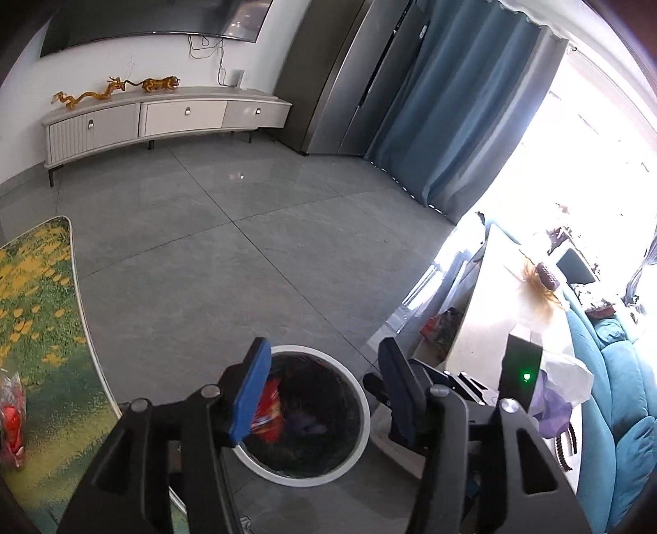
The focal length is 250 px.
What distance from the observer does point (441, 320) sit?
0.75 metres

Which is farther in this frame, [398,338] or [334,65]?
[334,65]

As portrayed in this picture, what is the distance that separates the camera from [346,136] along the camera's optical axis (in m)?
1.97

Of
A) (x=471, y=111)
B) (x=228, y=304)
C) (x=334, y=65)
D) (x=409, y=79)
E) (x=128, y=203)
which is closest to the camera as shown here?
(x=228, y=304)

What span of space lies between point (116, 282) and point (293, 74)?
1.95 m

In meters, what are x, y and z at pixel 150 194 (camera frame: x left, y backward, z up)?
(0.823, -0.931, 0.387)

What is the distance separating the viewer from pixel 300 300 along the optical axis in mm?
861

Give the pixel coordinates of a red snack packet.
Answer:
(269,411)

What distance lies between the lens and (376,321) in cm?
92.5

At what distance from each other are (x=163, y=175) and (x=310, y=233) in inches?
34.29

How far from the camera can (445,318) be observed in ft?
2.44

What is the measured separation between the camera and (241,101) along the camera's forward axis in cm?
135.5

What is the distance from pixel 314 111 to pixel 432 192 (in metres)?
1.24

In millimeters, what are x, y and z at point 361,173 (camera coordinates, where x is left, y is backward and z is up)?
(-310, -2027, 883)

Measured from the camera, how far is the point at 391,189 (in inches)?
80.01

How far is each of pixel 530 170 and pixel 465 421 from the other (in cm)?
246.2

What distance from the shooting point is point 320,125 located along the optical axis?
66.03 inches

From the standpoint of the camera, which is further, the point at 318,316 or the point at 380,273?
the point at 380,273
